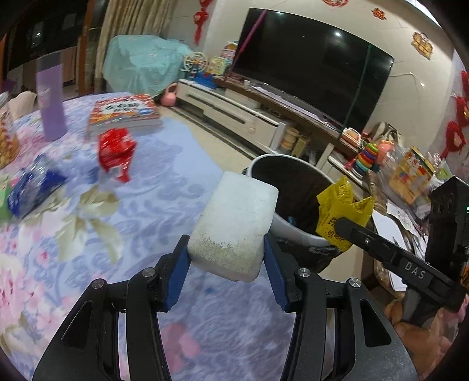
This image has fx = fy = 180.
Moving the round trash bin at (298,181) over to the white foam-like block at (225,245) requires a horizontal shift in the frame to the left.
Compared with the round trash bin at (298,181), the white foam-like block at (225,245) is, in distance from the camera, closer.
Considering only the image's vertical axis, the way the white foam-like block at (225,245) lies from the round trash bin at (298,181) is down.
